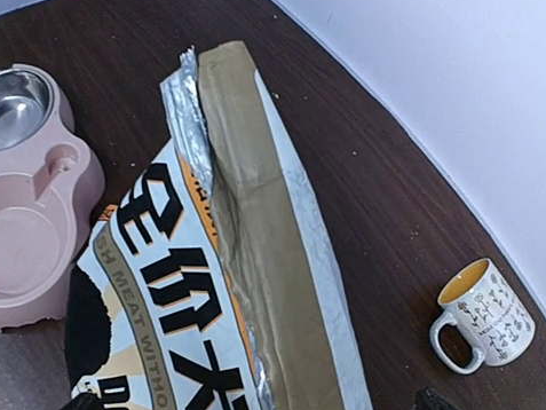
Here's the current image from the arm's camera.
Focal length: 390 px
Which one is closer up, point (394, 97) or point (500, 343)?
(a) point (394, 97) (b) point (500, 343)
b
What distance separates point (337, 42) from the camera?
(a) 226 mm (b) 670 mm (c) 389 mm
b
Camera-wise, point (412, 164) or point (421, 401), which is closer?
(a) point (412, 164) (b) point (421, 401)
b
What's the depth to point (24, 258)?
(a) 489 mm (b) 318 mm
b
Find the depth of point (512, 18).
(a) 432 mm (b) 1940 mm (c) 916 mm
a
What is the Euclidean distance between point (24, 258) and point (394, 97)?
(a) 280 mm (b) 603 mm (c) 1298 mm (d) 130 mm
b
